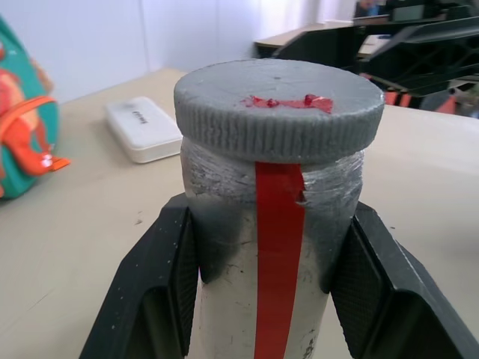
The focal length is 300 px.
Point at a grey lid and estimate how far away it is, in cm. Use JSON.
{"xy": [213, 116], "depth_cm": 5.8}
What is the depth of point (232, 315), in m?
0.080
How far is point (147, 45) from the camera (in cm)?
77.9
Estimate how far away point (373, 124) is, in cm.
6.0
